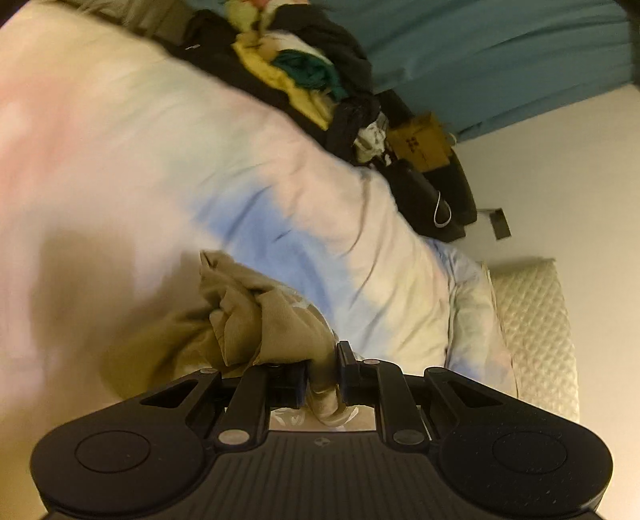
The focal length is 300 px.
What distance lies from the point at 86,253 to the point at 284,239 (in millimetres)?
275

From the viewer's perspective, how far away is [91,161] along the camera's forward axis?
0.224 metres

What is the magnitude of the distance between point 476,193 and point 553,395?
1.184 meters

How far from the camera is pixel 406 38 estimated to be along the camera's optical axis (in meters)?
0.998

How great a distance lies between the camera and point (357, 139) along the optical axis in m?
1.091

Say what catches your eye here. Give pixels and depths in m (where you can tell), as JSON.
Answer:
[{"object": "pale pastel bedspread", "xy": [168, 168], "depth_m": 0.300}, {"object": "teal curtain", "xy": [500, 52], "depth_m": 0.989}, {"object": "brown box", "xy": [420, 140], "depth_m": 1.364}, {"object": "tan garment", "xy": [248, 316]}, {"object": "quilted pillow", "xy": [536, 332], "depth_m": 1.059}]

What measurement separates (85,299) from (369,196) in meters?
0.558

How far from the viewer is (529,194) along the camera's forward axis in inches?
51.32

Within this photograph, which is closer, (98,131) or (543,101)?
(98,131)

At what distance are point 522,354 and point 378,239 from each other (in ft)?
3.251

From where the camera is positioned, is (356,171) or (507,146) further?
(507,146)

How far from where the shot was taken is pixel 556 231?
116.0 cm

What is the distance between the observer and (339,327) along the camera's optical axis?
0.473 m

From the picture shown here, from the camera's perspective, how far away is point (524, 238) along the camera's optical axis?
50.65 inches

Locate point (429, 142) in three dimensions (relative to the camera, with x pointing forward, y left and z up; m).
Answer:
(1.355, -0.550, 0.704)

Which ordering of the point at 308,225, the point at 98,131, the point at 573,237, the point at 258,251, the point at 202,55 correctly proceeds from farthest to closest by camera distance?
the point at 573,237 > the point at 202,55 > the point at 308,225 > the point at 258,251 > the point at 98,131

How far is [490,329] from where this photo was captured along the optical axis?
0.942 meters

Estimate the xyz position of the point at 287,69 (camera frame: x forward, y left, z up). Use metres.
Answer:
(0.813, 0.121, 0.702)
